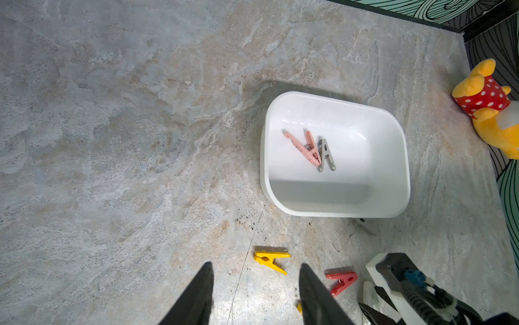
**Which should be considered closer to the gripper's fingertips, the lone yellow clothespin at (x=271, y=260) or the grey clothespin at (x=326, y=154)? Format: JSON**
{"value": "lone yellow clothespin"}

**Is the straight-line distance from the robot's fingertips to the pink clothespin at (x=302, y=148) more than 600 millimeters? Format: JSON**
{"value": false}

